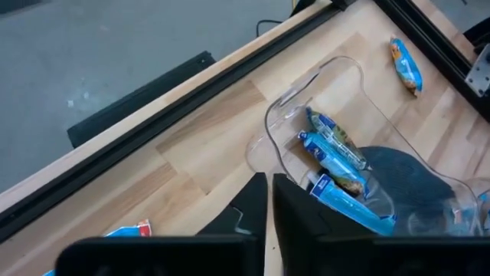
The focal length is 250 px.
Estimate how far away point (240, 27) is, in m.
1.483
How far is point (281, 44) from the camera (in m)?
0.408
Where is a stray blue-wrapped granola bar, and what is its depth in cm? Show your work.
Pixel: (406, 66)
Opposite edges: (390, 40), (420, 91)
Size in the image = √((420 - 390)² + (91 - 40)²) = 59 px
Physical size ≈ 11.9 cm
Depth = focal length · physical size / size in the image = 250 · 11.9 / 59 = 50.4 cm
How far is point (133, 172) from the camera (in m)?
0.290
